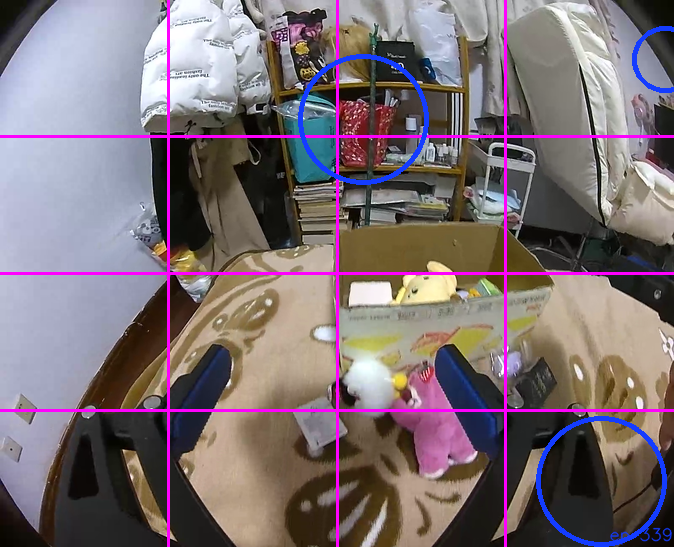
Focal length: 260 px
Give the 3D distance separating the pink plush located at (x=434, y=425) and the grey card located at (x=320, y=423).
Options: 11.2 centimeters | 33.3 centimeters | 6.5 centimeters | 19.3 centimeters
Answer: 11.2 centimeters
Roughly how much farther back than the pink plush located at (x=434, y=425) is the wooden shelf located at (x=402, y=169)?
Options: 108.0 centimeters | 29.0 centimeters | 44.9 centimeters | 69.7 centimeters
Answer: 69.7 centimeters
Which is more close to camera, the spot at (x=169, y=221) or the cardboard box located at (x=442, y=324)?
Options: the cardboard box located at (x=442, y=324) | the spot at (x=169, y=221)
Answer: the cardboard box located at (x=442, y=324)
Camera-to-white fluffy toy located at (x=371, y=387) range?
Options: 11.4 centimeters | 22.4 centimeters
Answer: 22.4 centimeters
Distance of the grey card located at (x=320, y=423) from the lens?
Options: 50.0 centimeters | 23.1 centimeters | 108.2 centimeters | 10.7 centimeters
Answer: 23.1 centimeters
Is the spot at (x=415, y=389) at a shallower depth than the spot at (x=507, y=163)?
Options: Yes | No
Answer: Yes
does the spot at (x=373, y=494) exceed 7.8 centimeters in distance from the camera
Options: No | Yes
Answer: Yes
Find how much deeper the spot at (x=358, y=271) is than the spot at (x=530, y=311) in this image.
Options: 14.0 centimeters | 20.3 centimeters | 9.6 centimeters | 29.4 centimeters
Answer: 14.0 centimeters
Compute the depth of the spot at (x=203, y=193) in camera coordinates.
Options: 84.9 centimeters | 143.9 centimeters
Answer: 84.9 centimeters
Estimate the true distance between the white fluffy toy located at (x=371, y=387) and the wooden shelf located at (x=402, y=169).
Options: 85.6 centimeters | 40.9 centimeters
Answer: 85.6 centimeters
